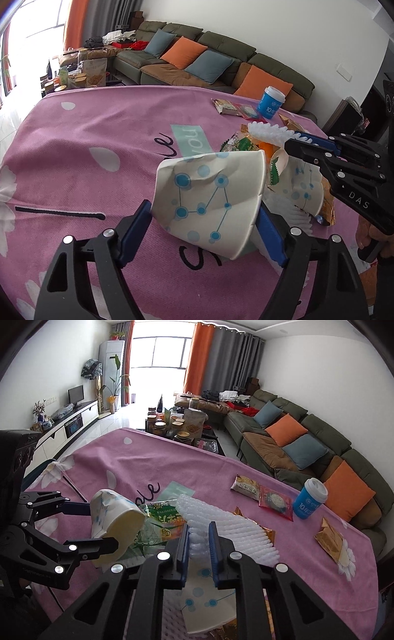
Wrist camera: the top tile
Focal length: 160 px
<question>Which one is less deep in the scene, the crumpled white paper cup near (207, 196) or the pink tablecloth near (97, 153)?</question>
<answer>The crumpled white paper cup, I think.</answer>
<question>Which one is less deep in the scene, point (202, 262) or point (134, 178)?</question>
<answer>Point (202, 262), I think.</answer>
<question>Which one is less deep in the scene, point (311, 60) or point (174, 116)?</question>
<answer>Point (174, 116), I think.</answer>
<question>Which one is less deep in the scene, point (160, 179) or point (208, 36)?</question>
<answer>Point (160, 179), I think.</answer>
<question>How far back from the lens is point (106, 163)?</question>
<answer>Maybe 0.140 m.</answer>
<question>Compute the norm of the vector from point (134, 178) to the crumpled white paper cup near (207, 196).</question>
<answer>Roughly 0.080 m in a straight line.</answer>
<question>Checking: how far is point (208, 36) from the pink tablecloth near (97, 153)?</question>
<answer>Roughly 1.989 m in a straight line.</answer>
